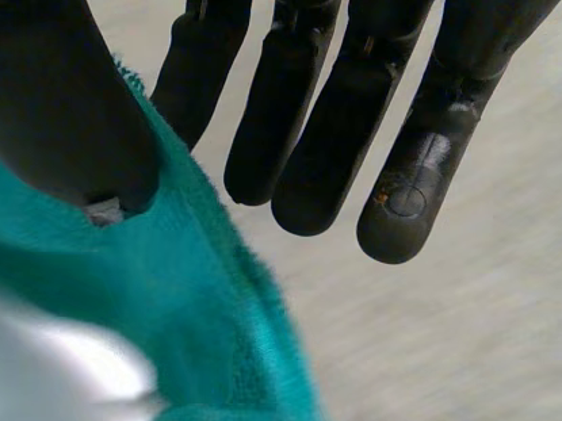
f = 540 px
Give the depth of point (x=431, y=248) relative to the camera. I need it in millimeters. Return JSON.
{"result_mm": 568}
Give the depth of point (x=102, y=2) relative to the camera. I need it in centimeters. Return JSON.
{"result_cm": 66.6}
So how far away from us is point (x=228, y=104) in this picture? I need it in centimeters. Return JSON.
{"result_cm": 62.5}
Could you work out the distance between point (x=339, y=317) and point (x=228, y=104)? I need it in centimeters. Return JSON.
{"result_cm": 27.2}
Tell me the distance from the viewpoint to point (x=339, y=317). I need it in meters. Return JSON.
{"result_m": 0.579}
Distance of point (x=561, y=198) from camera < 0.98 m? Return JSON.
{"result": true}
